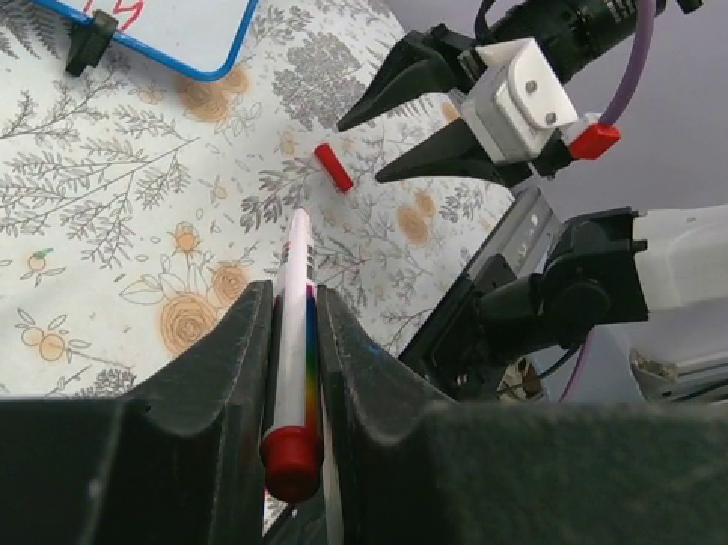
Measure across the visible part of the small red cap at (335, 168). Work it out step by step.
Actual size ≈ 4.3 cm
Edges: (319, 145), (349, 189)
Apparent size = √((349 - 319)² + (189 - 145)²) = 53 px
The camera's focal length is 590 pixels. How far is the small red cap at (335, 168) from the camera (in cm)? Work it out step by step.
Depth = focal length × actual size / apparent size = 590 × 4.3 / 53 = 47.9 cm
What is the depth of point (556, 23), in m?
0.337
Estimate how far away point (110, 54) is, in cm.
37.2
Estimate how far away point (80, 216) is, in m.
0.310
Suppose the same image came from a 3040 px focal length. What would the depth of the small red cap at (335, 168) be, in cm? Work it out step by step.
Depth = focal length × actual size / apparent size = 3040 × 4.3 / 53 = 246.6 cm
